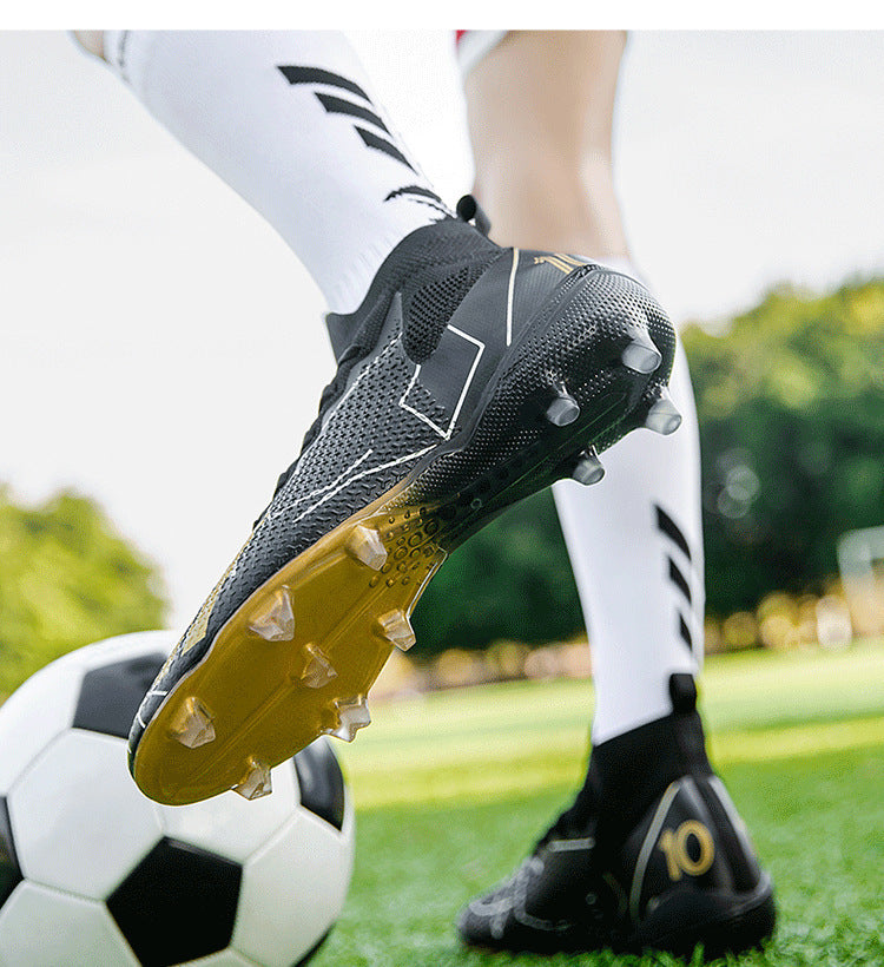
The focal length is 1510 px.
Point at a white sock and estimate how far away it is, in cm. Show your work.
Position in the image: (641, 564)
Opposite edges: (627, 730), (634, 270)
Size in the image = √((634 - 627)² + (730 - 270)²) = 460 px
Real size ≈ 22.7 cm
Depth = focal length × real size / size in the image = 1510 × 22.7 / 460 = 74.5 cm
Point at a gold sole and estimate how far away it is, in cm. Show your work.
Position in the image: (294, 658)
Opposite edges: (157, 800), (433, 514)
Size in the image = √((433 - 157)² + (800 - 514)²) = 397 px
Real size ≈ 15.1 cm
Depth = focal length × real size / size in the image = 1510 × 15.1 / 397 = 57.4 cm
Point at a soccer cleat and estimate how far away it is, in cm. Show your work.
Position in the image: (398, 487)
Opposite edges: (149, 794), (582, 261)
Size in the image = √((582 - 149)² + (794 - 261)²) = 687 px
Real size ≈ 26.2 cm
Depth = focal length × real size / size in the image = 1510 × 26.2 / 687 = 57.6 cm
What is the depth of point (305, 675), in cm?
57.5
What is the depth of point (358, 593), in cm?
56.8
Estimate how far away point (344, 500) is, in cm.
57.7
